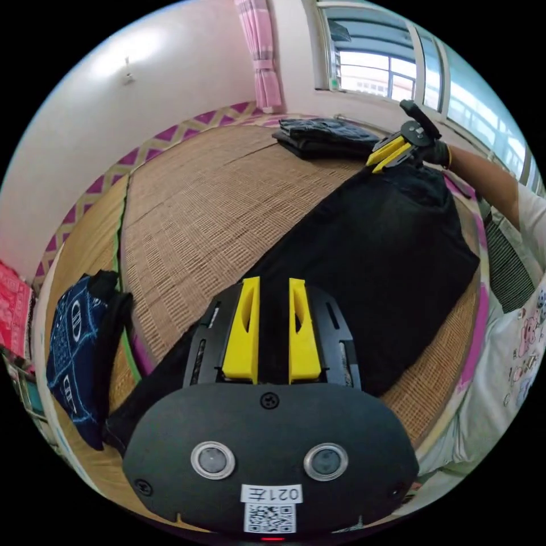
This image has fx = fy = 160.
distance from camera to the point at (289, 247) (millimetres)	231
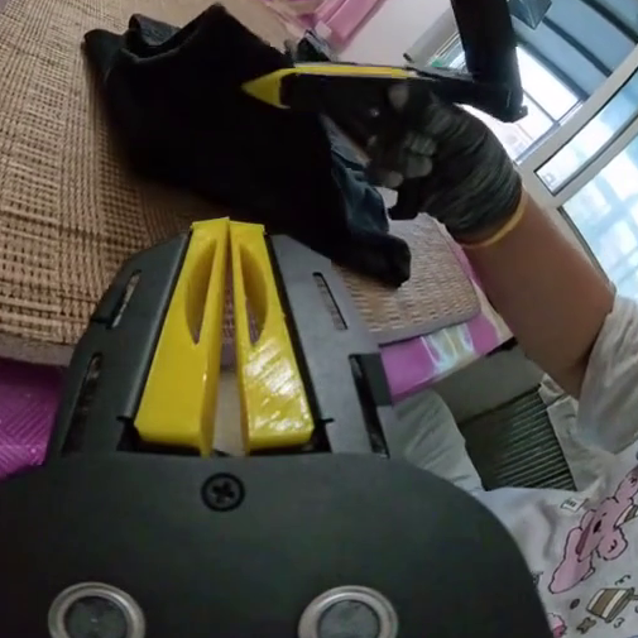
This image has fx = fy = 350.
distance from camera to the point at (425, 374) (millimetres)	475
